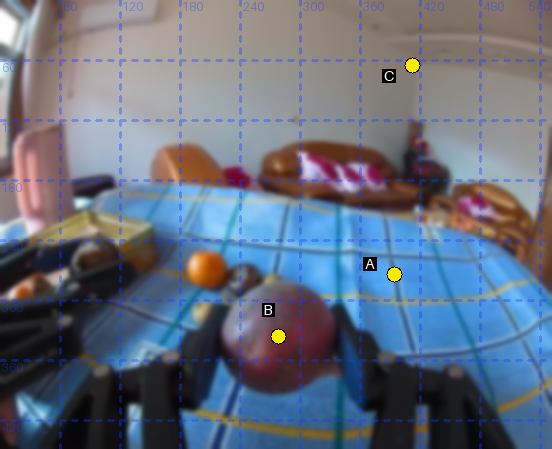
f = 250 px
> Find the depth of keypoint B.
0.08 metres
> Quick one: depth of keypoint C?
3.28 metres
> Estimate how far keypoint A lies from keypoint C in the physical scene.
4.83 metres
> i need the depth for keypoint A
0.29 metres
